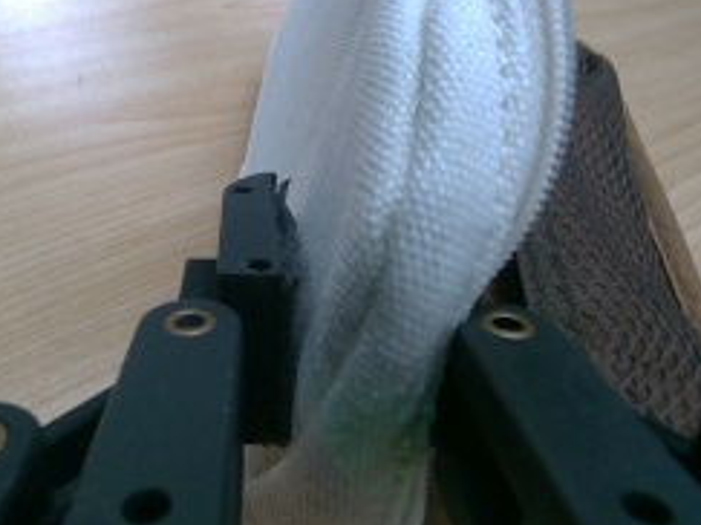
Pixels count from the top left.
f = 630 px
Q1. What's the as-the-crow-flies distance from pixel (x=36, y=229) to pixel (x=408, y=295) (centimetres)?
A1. They're about 14.8 centimetres apart.

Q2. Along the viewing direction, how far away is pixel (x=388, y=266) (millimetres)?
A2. Estimated at 79 millimetres.

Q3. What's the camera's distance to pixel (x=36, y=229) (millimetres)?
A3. Its depth is about 183 millimetres.

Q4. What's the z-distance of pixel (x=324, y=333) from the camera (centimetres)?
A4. About 8.4 centimetres.

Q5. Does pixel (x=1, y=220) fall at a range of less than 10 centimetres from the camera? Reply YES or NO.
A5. NO.

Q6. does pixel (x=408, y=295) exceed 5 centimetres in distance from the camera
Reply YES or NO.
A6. YES.

